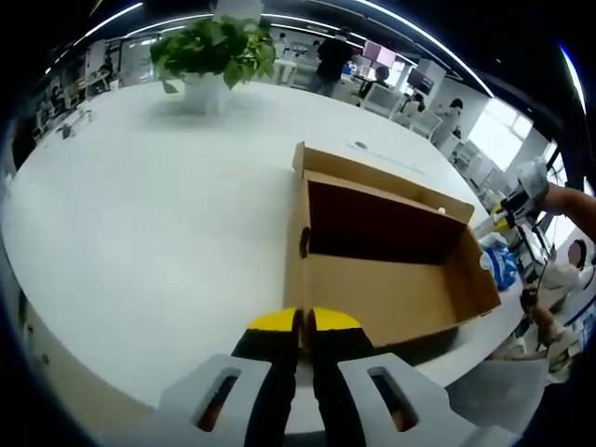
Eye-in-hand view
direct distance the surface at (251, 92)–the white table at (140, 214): 69.4 cm
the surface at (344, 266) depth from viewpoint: 24.2 cm
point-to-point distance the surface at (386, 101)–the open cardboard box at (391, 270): 267.9 cm
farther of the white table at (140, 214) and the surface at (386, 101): The surface at (386, 101)
